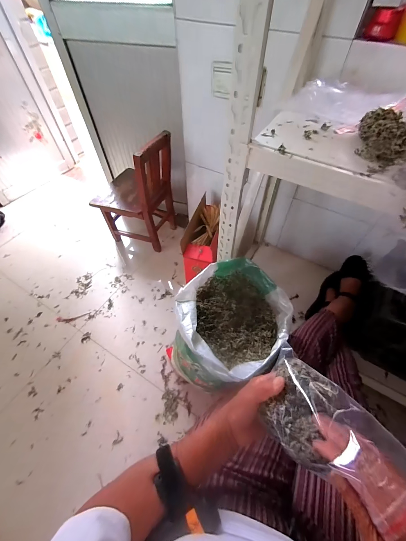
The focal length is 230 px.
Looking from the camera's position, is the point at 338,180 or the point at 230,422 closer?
the point at 230,422

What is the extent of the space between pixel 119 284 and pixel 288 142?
105.1 cm

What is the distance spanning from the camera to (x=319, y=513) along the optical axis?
1.184ft

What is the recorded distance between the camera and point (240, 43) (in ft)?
1.136

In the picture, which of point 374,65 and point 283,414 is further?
point 374,65

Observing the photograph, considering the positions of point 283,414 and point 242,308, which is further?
point 242,308

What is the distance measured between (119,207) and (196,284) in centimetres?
79.5

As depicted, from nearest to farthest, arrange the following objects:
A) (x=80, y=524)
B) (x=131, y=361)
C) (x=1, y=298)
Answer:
(x=80, y=524)
(x=131, y=361)
(x=1, y=298)

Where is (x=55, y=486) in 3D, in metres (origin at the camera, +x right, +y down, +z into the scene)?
(-0.497, 0.727, 0.780)

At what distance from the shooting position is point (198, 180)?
3.932 ft

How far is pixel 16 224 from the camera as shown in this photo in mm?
1480

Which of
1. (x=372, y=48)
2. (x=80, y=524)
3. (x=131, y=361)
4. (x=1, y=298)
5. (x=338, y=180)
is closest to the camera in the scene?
(x=80, y=524)

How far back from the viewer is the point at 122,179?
4.176 feet

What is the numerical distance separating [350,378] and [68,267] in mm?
1361

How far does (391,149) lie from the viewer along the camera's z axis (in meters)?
0.381

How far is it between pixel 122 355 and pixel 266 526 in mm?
847

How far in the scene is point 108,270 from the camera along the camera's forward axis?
4.207 feet

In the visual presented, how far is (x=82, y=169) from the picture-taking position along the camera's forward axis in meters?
1.837

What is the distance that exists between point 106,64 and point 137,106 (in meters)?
0.200

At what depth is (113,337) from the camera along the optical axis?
106.4cm

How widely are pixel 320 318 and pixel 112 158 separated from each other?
136.9 centimetres

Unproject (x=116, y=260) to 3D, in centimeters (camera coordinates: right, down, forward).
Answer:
(-49.1, -5.9, 132.0)

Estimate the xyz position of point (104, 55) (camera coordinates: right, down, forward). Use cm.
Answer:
(-44.3, -97.0, 104.3)
